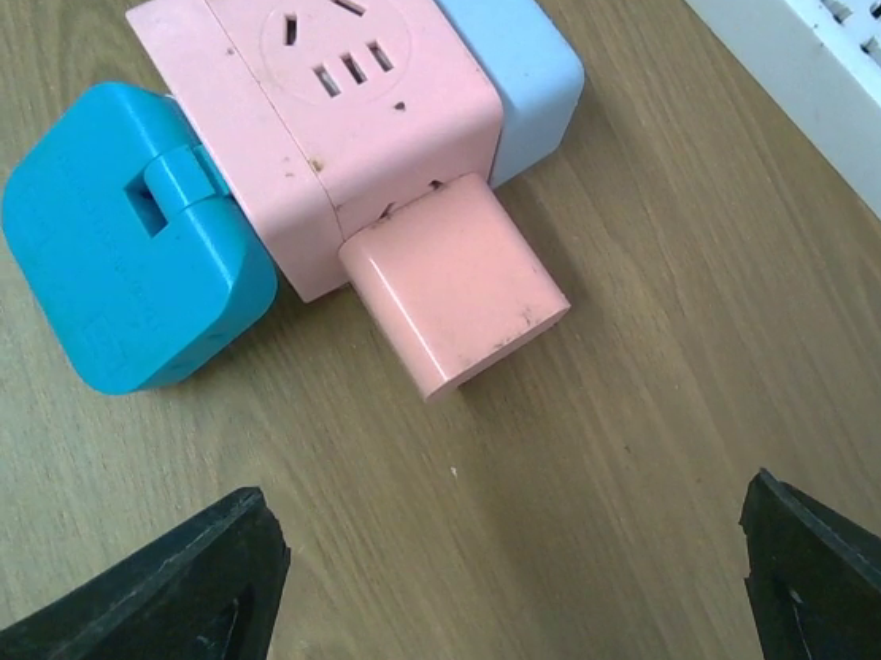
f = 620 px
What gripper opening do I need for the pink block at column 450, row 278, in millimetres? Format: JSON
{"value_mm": 39}
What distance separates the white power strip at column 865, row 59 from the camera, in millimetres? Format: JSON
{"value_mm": 193}
